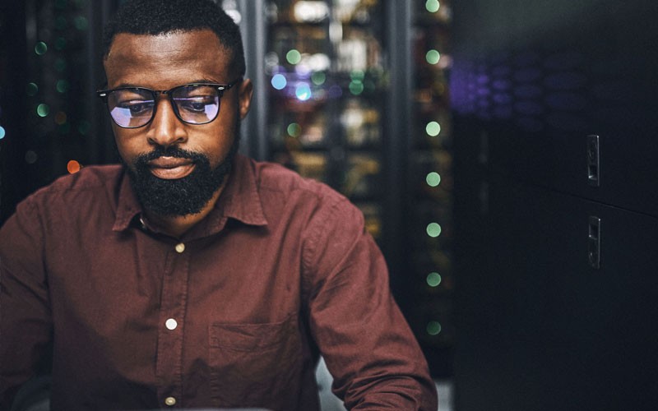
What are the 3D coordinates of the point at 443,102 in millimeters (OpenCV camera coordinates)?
(680, -612, 3896)

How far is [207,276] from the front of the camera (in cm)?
129

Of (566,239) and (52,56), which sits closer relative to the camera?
(566,239)

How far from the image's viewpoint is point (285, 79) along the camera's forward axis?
395 centimetres

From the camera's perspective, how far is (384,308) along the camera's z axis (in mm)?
1253

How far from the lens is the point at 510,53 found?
4.53 feet

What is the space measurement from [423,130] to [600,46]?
2972mm

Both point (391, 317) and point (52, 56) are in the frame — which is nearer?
point (391, 317)

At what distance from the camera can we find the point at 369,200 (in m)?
3.99

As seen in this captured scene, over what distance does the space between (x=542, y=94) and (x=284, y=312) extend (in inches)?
25.3

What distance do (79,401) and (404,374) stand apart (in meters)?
0.65

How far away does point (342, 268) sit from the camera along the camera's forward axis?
1276mm

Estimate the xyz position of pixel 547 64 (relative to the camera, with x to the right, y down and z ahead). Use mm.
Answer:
(388, -251, 1168)

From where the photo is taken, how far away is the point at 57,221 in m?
1.36

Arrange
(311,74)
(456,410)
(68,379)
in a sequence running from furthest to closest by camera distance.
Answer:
1. (311,74)
2. (456,410)
3. (68,379)

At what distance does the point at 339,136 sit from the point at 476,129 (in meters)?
2.30

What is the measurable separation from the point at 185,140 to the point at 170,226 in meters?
0.25

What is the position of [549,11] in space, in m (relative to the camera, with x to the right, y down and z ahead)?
(0.38, -0.34, 1.15)

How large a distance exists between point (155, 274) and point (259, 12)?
258cm

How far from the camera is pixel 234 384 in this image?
4.19 ft

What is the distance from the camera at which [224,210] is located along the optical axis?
4.34 ft

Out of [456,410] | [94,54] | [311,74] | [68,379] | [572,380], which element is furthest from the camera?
[311,74]

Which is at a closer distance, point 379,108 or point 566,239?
point 566,239
